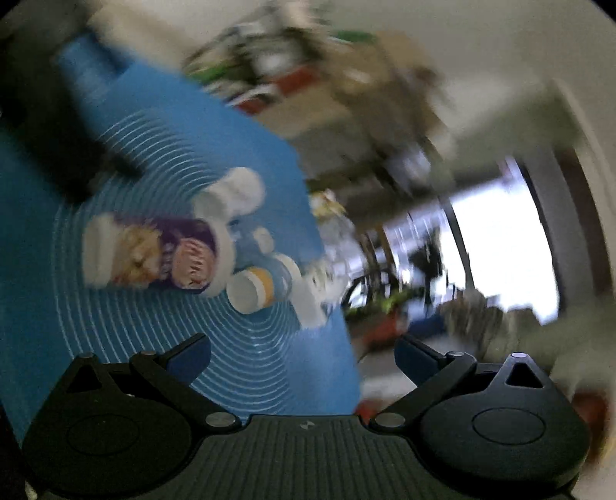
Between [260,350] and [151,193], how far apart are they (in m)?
0.239

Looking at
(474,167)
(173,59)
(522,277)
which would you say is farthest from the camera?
(522,277)

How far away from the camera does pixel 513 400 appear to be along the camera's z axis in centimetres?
5.4

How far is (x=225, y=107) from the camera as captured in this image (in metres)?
0.431

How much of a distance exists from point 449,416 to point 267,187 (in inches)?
19.70

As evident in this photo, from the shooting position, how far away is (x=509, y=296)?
8.183 feet

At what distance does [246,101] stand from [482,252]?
2636mm

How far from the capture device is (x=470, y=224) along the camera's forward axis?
2671mm

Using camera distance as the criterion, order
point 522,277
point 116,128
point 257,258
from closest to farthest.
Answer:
point 116,128 → point 257,258 → point 522,277

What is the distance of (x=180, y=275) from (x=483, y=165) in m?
2.057

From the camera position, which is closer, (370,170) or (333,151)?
(333,151)

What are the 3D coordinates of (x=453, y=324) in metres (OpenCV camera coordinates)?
(1.045, 0.388, 1.893)

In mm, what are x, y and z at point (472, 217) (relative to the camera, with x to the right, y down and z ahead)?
(1708, -558, 2656)

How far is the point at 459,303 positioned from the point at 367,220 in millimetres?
954

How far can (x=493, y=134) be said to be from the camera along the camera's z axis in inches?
61.72

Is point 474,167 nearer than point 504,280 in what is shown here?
Yes

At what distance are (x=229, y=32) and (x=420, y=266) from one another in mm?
1593

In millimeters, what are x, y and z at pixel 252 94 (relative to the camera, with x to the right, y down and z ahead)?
(-253, -778, 1078)

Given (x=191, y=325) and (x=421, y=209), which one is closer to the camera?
(x=191, y=325)

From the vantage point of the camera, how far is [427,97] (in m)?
1.076

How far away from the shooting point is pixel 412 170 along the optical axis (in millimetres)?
1506

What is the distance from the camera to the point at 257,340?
370 mm

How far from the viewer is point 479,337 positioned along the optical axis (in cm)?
177.1
